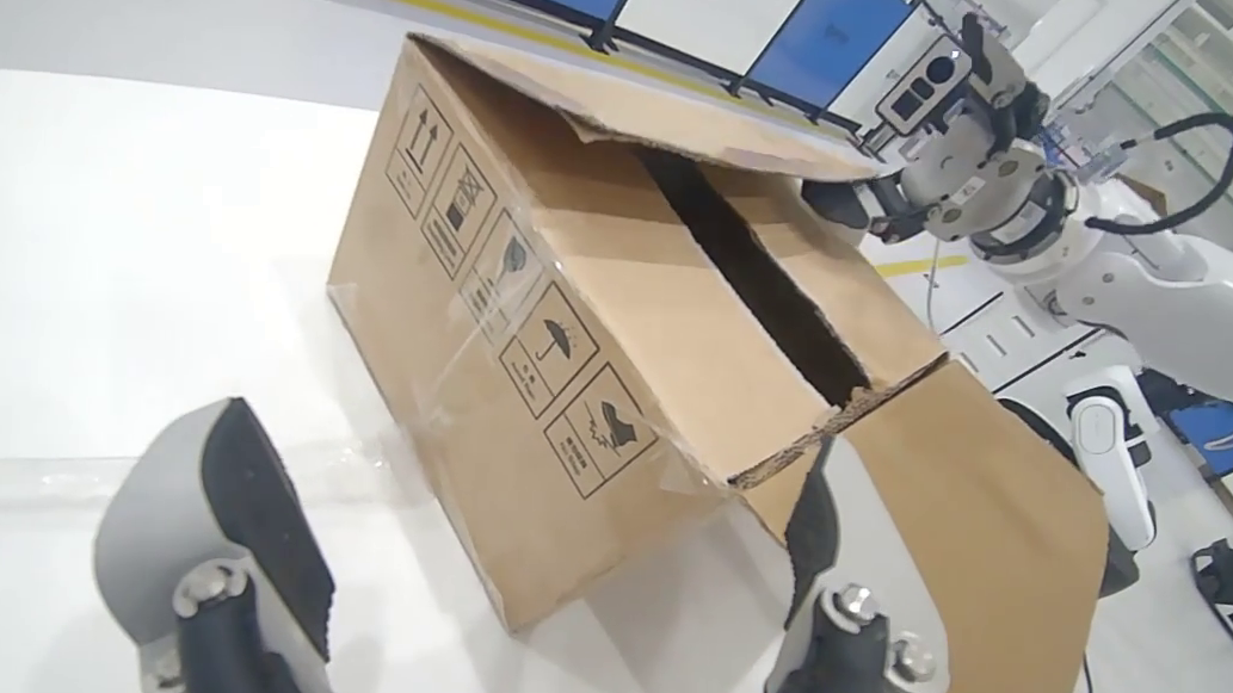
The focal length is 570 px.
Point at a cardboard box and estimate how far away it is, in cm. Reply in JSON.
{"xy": [589, 285], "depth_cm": 20.7}
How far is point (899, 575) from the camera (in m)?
0.091
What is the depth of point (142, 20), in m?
1.344
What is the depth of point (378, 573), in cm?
27.6
